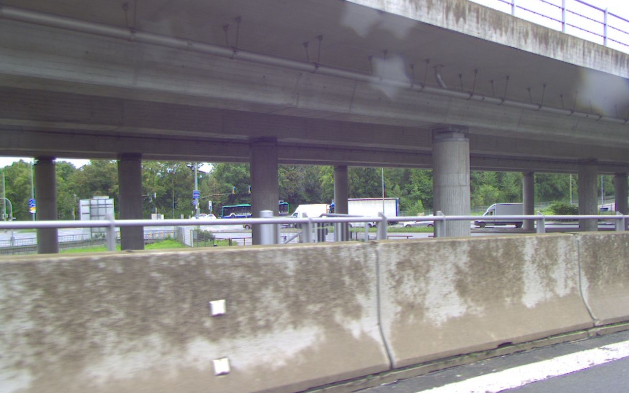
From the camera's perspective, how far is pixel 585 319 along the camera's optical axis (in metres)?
5.78

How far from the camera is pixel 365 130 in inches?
948

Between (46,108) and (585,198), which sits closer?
(46,108)

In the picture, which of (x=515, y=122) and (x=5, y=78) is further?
(x=515, y=122)

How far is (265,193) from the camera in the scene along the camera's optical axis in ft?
68.1

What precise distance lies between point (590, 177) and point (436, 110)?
27.2 m

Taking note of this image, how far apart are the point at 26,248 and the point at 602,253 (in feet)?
20.6

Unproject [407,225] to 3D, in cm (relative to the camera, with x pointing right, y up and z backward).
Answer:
(1112, -339, -6148)

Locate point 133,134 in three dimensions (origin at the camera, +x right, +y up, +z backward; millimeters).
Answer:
(-8603, 2834, -23154)

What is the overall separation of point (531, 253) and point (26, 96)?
15177mm

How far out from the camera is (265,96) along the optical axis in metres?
12.0

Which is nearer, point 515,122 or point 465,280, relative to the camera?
point 465,280

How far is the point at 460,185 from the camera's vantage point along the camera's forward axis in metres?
16.9

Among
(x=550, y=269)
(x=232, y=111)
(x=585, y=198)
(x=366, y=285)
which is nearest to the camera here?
(x=366, y=285)

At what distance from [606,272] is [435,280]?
2921 mm

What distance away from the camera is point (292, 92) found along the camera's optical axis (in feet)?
40.7

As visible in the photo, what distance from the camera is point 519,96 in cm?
1603

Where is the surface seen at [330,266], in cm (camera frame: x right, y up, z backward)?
(13, -54, -405)

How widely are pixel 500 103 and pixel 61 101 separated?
1467 cm

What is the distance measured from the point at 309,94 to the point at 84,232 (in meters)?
50.3

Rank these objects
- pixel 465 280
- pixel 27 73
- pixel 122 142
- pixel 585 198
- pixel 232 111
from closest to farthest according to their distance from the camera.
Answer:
pixel 465 280 < pixel 27 73 < pixel 232 111 < pixel 122 142 < pixel 585 198

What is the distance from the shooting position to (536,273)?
558cm

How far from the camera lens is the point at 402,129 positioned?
84.2 feet
